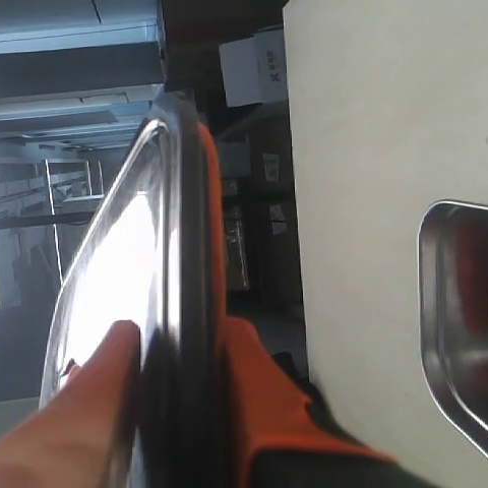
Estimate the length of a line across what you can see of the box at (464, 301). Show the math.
Actual size ≈ 14.7 cm
Edge pixels: (464, 202), (464, 435)
Size in the image = 435 − 202 = 233 px
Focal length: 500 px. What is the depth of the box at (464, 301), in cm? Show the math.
Depth = focal length × actual size / size in the image = 500 × 14.7 / 233 = 31.5 cm
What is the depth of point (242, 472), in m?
0.07
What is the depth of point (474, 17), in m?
0.36
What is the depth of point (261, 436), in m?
0.07
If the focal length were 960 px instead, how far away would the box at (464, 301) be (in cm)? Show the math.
Depth = focal length × actual size / size in the image = 960 × 14.7 / 233 = 60.6 cm
